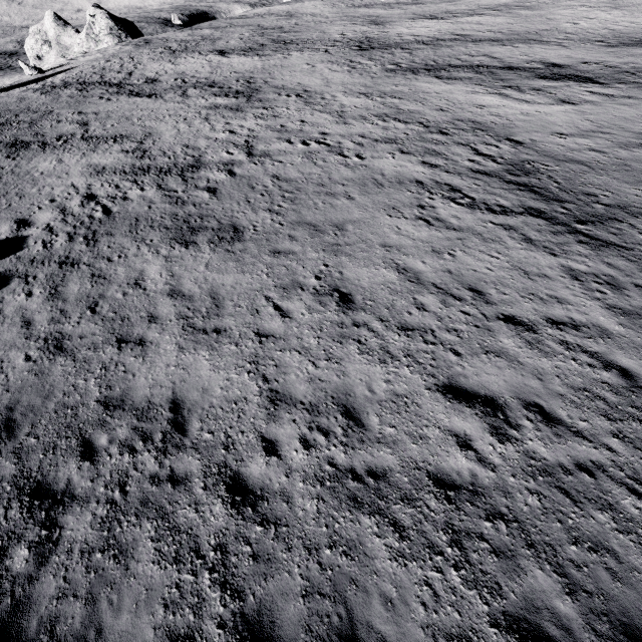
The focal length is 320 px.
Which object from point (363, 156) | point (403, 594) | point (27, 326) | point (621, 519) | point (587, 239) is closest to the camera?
point (403, 594)

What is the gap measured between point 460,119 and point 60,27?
7985cm

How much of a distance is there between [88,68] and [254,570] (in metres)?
58.6

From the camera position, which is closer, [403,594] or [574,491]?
[403,594]

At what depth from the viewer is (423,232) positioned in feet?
40.7

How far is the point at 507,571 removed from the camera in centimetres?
522

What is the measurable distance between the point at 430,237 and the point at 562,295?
15.2 ft

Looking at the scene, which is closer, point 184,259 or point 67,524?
point 67,524

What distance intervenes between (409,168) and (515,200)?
5299 millimetres

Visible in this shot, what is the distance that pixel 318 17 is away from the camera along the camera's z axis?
65.0m

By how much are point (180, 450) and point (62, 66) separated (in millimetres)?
66142

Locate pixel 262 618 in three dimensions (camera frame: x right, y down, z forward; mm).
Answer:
(-917, 4647, 5016)

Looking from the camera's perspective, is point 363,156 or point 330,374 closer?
point 330,374

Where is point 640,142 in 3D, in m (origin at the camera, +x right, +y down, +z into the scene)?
(16.62, -9.27, 16.70)

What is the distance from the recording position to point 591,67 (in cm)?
2748

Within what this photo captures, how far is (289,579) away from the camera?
17.5 ft

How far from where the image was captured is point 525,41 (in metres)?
37.0

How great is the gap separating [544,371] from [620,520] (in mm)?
3181

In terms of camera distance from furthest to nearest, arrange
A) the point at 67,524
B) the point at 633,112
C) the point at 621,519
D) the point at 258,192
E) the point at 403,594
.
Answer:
the point at 633,112 → the point at 258,192 → the point at 67,524 → the point at 621,519 → the point at 403,594

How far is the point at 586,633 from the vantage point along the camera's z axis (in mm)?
4641

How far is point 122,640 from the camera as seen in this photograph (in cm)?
494

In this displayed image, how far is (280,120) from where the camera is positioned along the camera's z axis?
22.7 meters

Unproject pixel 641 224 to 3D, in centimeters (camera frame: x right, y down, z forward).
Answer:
(1190, -359, 1191)
